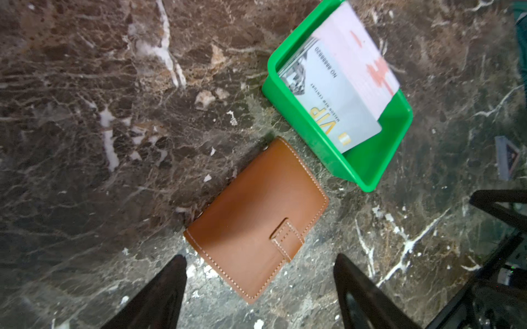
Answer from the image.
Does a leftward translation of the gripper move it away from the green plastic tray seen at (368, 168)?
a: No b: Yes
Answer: b
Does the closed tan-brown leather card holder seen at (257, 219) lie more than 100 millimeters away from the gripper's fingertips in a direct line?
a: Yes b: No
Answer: b
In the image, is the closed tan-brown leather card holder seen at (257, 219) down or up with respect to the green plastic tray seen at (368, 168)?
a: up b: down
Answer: b
